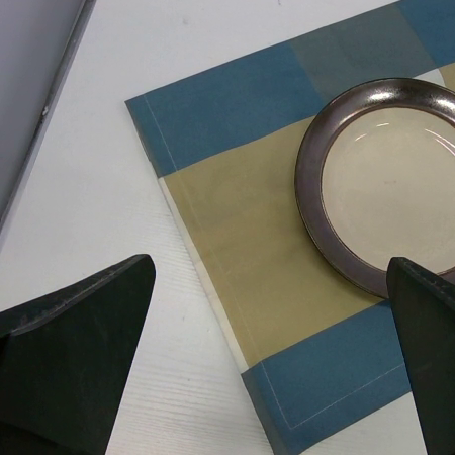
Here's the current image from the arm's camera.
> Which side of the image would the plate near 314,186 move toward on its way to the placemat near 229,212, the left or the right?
left
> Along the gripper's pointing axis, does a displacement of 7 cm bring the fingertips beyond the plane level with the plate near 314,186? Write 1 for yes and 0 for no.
0
